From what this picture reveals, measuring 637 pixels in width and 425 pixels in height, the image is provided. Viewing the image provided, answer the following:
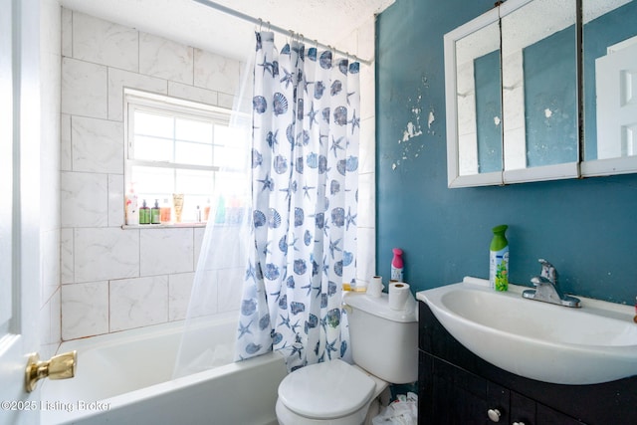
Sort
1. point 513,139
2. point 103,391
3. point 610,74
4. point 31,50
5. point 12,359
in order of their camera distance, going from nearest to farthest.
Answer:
point 12,359 → point 31,50 → point 610,74 → point 513,139 → point 103,391

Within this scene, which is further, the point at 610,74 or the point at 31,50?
the point at 610,74

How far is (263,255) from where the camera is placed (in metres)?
1.47

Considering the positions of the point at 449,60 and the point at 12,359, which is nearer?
the point at 12,359

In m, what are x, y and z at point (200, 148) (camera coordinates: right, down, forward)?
(-0.98, -0.53, 2.41)

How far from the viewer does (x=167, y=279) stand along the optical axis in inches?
83.4

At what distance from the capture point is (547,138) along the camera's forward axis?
102 centimetres

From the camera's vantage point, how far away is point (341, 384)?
129 centimetres

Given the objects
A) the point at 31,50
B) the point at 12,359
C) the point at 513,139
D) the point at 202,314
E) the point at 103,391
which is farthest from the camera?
the point at 103,391

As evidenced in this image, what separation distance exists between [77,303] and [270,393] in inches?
53.1

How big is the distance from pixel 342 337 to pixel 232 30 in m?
2.14

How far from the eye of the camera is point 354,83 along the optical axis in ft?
5.86

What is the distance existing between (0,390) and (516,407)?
43.0 inches

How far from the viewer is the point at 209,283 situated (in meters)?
1.40

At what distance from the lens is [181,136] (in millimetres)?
2340

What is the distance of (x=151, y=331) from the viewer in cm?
201

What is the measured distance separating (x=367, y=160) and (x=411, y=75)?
527mm

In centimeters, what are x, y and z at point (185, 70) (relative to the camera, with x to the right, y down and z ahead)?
(-99, -106, 217)

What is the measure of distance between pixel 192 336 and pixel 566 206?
5.41 feet

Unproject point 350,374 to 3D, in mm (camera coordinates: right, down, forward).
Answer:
(153, 767, 1374)

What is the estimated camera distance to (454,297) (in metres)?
1.08

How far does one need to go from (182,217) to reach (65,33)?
134 cm

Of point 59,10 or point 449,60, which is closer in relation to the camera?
point 449,60
